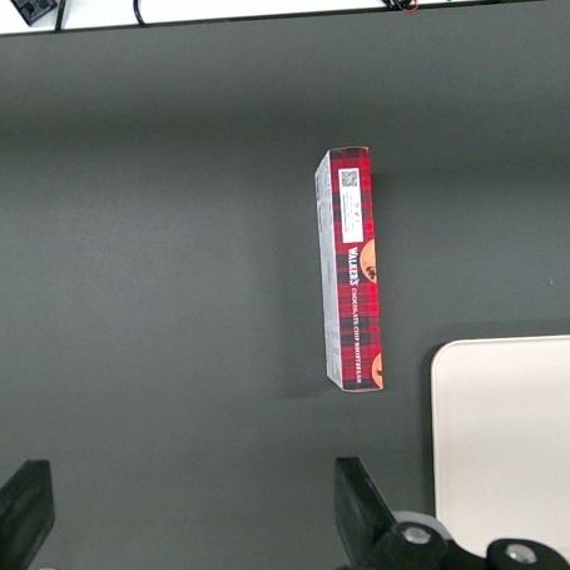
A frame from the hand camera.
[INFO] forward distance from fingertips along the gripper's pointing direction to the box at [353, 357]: 30 cm
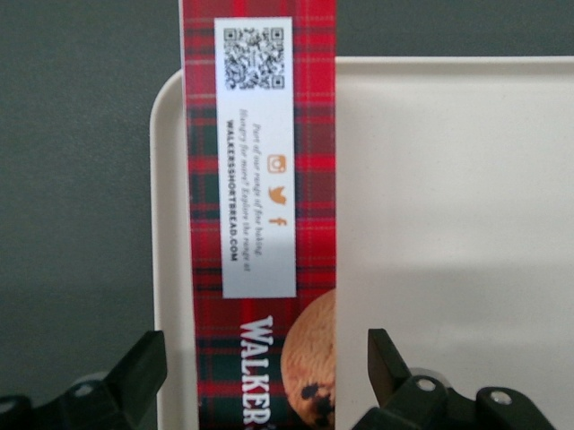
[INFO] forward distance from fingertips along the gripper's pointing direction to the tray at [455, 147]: 3 cm
